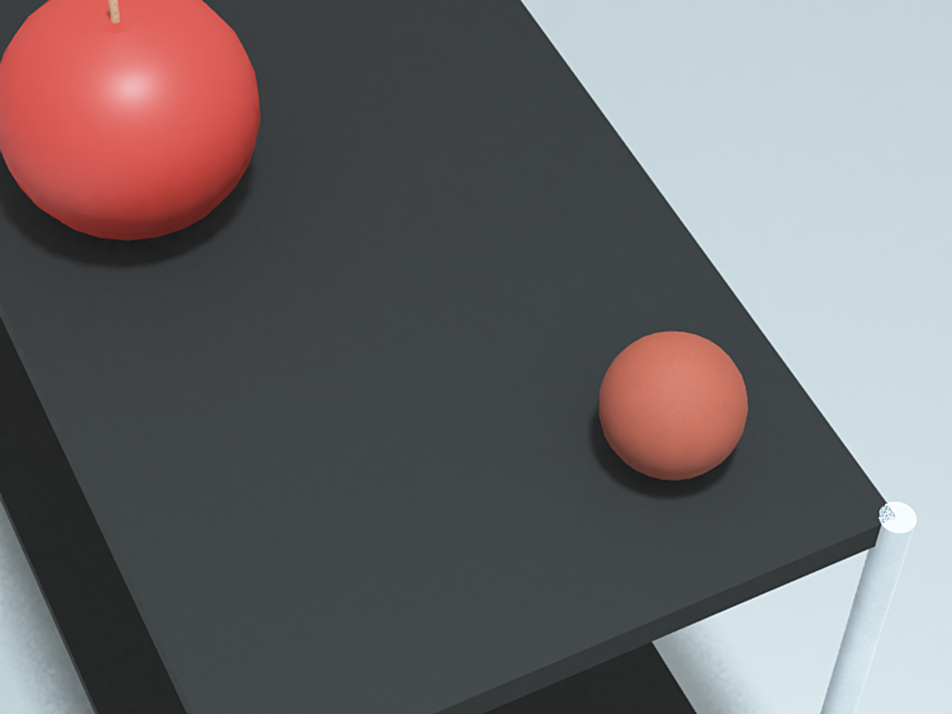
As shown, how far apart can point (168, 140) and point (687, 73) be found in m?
0.454

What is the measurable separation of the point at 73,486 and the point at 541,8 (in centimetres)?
33.7

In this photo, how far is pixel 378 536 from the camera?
1.969 ft

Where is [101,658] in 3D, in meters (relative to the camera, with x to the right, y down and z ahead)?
(-0.135, 0.109, 0.818)

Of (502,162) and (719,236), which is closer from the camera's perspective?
(502,162)

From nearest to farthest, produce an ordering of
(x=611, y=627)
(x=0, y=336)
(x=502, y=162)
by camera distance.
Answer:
(x=611, y=627), (x=502, y=162), (x=0, y=336)

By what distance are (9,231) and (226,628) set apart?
0.153m

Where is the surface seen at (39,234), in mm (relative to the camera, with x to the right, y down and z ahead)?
(-128, -36, 663)

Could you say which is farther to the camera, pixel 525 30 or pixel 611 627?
pixel 525 30

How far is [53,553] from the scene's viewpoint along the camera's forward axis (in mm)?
845

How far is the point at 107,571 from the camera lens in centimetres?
84.1

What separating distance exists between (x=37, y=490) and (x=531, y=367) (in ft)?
0.966

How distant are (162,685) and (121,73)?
280mm

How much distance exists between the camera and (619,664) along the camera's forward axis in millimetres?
822

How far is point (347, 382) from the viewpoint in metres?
0.632

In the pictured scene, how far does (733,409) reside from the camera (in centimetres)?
59.1

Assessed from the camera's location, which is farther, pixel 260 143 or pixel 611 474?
pixel 260 143

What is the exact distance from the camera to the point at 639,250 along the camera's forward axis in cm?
66.5

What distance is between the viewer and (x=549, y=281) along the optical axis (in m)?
0.657

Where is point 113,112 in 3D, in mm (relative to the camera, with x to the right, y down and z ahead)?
(-98, -66, 610)

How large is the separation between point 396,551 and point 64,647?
0.902 feet

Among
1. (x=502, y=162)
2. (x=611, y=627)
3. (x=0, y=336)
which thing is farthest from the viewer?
(x=0, y=336)

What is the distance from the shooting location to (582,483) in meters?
0.612
